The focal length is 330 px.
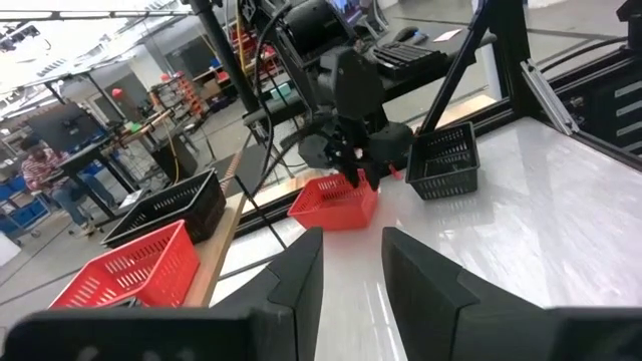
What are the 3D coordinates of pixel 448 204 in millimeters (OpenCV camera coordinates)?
(200, 33, 519)

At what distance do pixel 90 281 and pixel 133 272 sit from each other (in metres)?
0.050

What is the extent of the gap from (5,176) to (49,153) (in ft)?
3.414

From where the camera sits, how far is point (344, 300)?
1.492 ft

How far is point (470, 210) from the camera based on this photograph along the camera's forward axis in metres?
0.488

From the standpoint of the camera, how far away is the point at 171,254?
34.9 centimetres

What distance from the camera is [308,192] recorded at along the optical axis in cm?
66.2

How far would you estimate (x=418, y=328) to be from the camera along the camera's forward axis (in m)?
0.075

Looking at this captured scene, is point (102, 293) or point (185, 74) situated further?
point (185, 74)

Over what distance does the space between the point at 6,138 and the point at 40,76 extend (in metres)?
0.889

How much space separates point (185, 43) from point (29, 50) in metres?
1.798

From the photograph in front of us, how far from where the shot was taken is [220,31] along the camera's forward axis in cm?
93.3

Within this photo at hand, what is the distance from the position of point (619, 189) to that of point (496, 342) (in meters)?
0.499

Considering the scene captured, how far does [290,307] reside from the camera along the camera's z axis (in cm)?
5.7

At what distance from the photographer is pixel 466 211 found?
19.28 inches

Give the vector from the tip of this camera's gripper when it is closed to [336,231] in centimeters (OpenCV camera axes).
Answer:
(1.3, 6.7, 48.1)

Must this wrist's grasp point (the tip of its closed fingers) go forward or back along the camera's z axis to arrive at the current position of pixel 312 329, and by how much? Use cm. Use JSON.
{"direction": "back", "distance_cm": 3.2}

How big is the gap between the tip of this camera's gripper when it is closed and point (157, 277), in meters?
0.280

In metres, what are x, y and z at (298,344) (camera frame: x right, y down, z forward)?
(-0.005, 0.030, 0.060)

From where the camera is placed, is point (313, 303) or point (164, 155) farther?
point (164, 155)

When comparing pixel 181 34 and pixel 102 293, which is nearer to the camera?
pixel 102 293

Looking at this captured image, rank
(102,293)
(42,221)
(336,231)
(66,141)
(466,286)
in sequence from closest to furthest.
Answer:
(466,286) < (102,293) < (336,231) < (66,141) < (42,221)

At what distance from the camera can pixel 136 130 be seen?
12.650ft

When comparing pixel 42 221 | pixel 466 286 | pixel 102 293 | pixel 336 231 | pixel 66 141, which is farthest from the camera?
pixel 42 221

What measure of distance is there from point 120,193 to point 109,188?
12.4 cm

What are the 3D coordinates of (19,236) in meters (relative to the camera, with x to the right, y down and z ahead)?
(-3.878, 0.668, 4.095)

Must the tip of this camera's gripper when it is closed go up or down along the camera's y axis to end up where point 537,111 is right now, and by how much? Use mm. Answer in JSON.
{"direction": "up", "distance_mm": 153}
